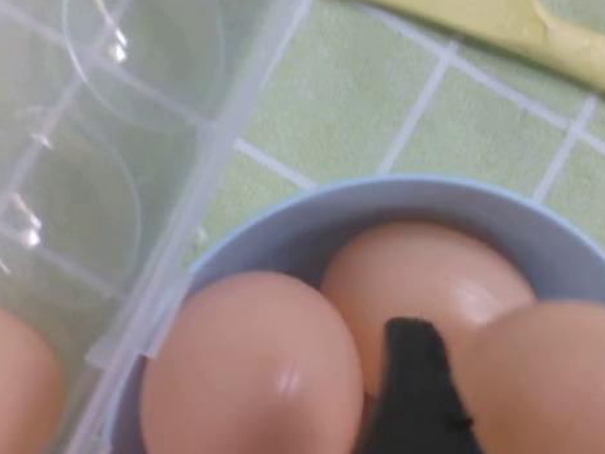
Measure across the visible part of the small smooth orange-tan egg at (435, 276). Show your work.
True size ≈ 3.7 cm
Edges: (349, 325), (490, 246)
Apparent size = √((490 − 349)² + (325 − 246)²) = 162 px
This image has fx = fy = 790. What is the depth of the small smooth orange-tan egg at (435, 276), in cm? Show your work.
Depth = focal length × true size ÷ apparent size = 790 × 3.7 ÷ 162 = 18.0 cm
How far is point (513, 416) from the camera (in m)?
0.14
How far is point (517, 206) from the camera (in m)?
0.17
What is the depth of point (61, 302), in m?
0.21
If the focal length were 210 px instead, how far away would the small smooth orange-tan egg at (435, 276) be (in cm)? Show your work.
Depth = focal length × true size ÷ apparent size = 210 × 3.7 ÷ 162 = 4.8 cm
